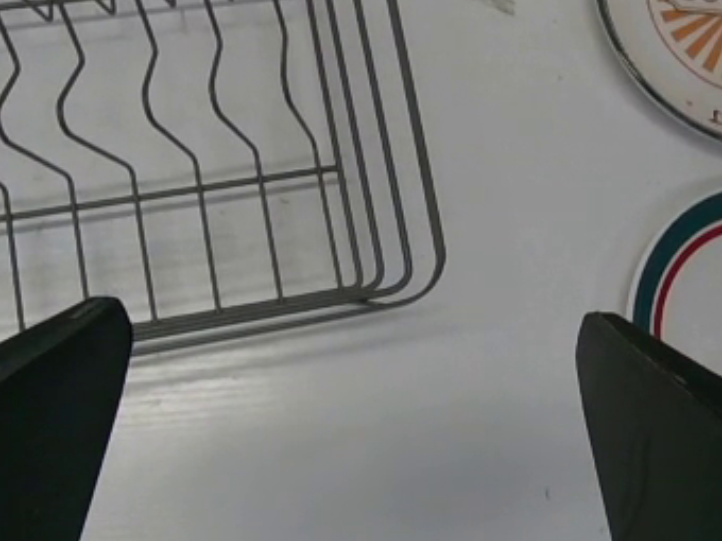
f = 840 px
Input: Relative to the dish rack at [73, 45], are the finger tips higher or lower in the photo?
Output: lower
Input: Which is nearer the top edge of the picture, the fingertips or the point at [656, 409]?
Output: the fingertips
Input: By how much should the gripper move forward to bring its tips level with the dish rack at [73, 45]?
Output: 10.6 in
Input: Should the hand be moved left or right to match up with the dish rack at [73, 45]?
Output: left
